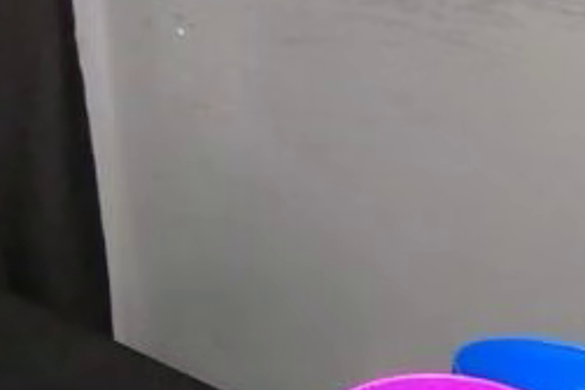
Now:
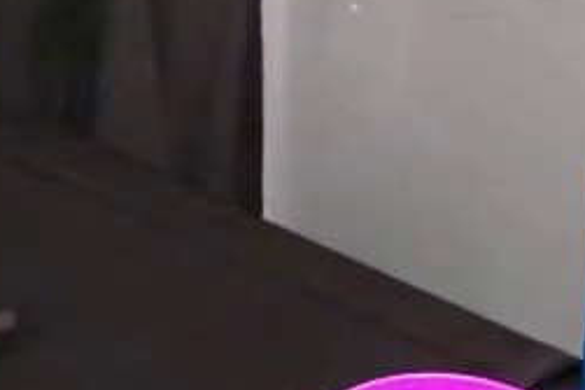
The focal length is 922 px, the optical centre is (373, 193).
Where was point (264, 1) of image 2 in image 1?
[80, 27]
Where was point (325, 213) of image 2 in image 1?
[174, 253]
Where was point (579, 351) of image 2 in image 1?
out of view
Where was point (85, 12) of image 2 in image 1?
out of view
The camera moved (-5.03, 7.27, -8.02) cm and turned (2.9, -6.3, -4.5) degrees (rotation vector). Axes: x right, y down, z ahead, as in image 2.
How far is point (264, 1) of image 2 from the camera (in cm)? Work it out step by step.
In image 1: (80, 27)
Lens distortion: small
Without the rotation = (80, 27) rotated by (-2.9, 6.3, 4.5) degrees = (202, 61)
Shift in x = 202 − 264 = -62 px
Pixels from centre = 202 − 373 = -171 px
Depth = (focal length × move right − pixels from centre × move ahead) ÷ shift = (922 × (-5.03) − (-171) × (-8.02)) ÷ (-62) = (-4637.66 − 1371.42) ÷ (-62) = -6009.08 ÷ (-62) = 96.9 cm
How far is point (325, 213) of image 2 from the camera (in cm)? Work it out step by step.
In image 1: (174, 253)
Lens distortion: small
Without the rotation = (174, 253) rotated by (-2.9, 6.3, 4.5) degrees = (272, 287)
Shift in y = 287 − 213 = 74 px
Pixels from centre = 287 − 193 = 94 px
Depth = (focal length × move down − pixels from centre × move ahead) ÷ shift = (922 × 7.27 − 94 × (-8.02)) ÷ 74 = (6702.94 − (-753.88)) ÷ 74 = 7456.82 ÷ 74 = 100.8 cm
